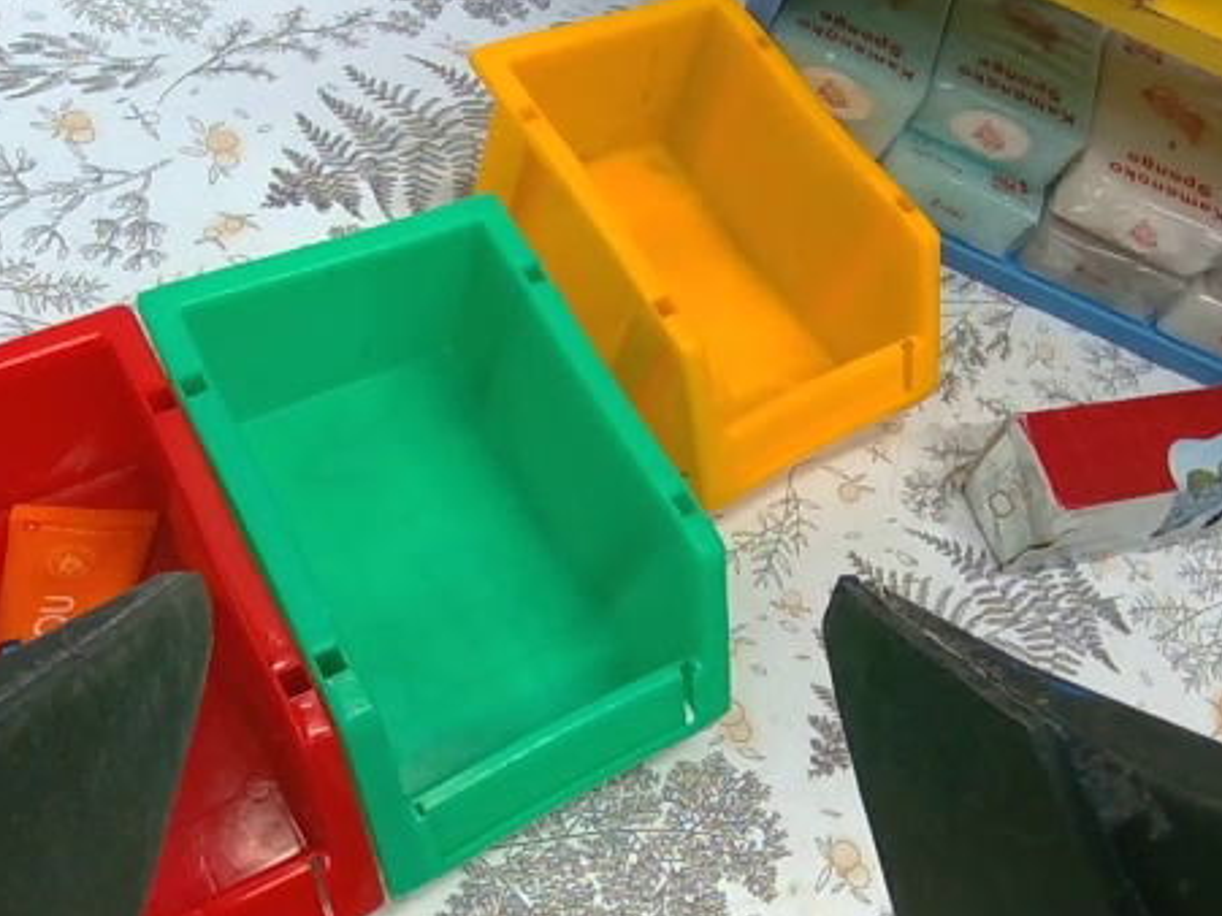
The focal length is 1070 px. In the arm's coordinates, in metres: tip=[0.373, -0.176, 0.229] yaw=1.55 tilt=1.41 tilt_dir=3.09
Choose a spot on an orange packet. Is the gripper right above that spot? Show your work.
Orange packet: at (77, 559)
Going straight down, the gripper lands at: (392, 830)
Gap right in the picture ~ -0.102 m
Gap up in the picture ~ 0.084 m
Picture right, in the arm's axes = (cos(yaw), sin(yaw)) = (cos(1.55), sin(1.55)) = (0.021, 1.000)
Picture up, in the arm's axes = (-sin(yaw), cos(yaw)) = (-1.000, 0.021)
Move = gap right * picture right + gap up * picture up = -0.102 * (0.021, 1.000) + 0.084 * (-1.000, 0.021) = (-0.086, -0.100) m
Target = tip + move = (0.373, -0.176) + (-0.086, -0.100) = (0.287, -0.276) m
Length of the move = sqrt((-0.086)**2 + (-0.100)**2) = 0.132 m
Lined up (within 0.02 m)? 0.132 >= 0.02, so no
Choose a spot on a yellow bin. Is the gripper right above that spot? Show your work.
Yellow bin: at (741, 261)
Going straight down, the gripper lands at: (392, 830)
Gap right in the picture ~ 0.136 m
Gap up in the picture ~ 0.252 m
Picture right, in the arm's axes = (cos(yaw), sin(yaw)) = (cos(1.55), sin(1.55)) = (0.021, 1.000)
Picture up, in the arm's axes = (-sin(yaw), cos(yaw)) = (-1.000, 0.021)
Move = gap right * picture right + gap up * picture up = 0.136 * (0.021, 1.000) + 0.252 * (-1.000, 0.021) = (-0.249, 0.141) m
Target = tip + move = (0.373, -0.176) + (-0.249, 0.141) = (0.124, -0.035) m
Length of the move = sqrt((-0.249)**2 + 0.141**2) = 0.286 m
Lined up (within 0.02 m)? 0.286 >= 0.02, so no
